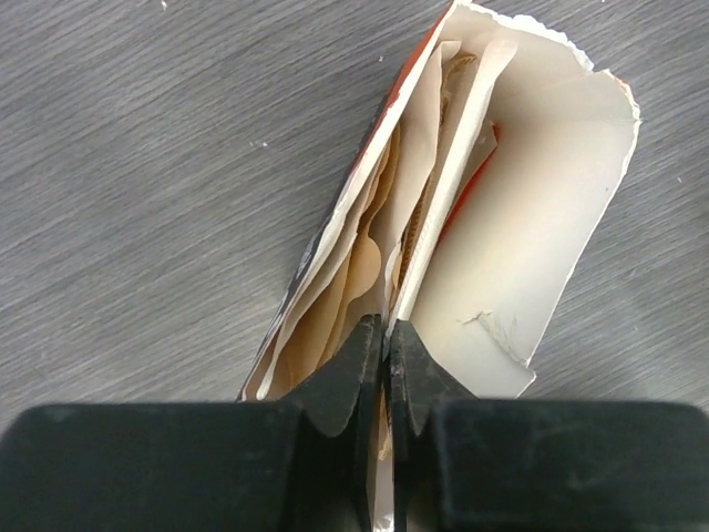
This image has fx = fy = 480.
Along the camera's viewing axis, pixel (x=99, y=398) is 10.8 inches out.
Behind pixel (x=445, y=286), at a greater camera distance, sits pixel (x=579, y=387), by 4.4 inches.
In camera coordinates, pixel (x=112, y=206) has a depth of 9.6 inches.
